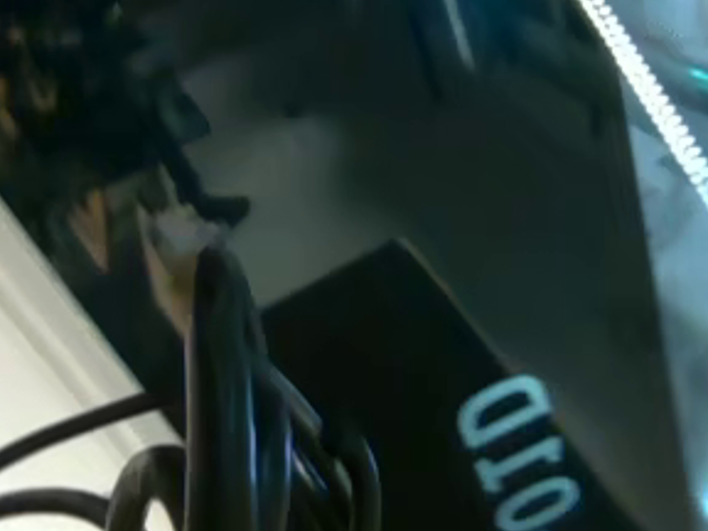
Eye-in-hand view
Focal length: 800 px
Prompt: For this image, determine the depth of the spot at (347, 355). Tell me briefly.
Response: The camera is separated from the spot at (347, 355) by 67.9cm.

Prompt: Say whether the spot at (173, 161) sits closer to the lens than the spot at (647, 406) does.
Response: Yep.

Prompt: Is the spot at (126, 197) less than 23cm out from the lens?
Response: Nope.

Prompt: I want to know how far the spot at (60, 38) is from the camera. Tell me briefly.
Response: Relative to the camera, the spot at (60, 38) sits at a depth of 48.9cm.

